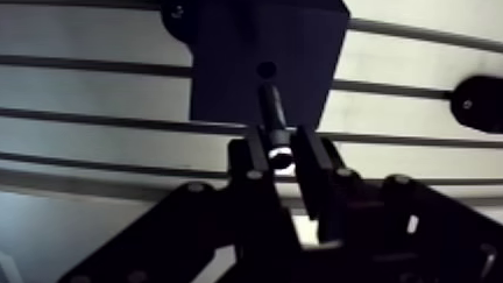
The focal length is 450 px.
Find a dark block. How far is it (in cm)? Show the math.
Pixel: (233, 29)
Edge pixels: (196, 37), (341, 49)
Span in pixels = sqrt((341 - 196)^2 + (49 - 37)^2) = 145 px
Physical span ≈ 7.4 cm
Depth = focal length * physical span / span in pixels = 450 * 7.4 / 145 = 23.0 cm
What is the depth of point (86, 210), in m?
0.39
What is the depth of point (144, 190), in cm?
38.6
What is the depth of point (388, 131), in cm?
34.3
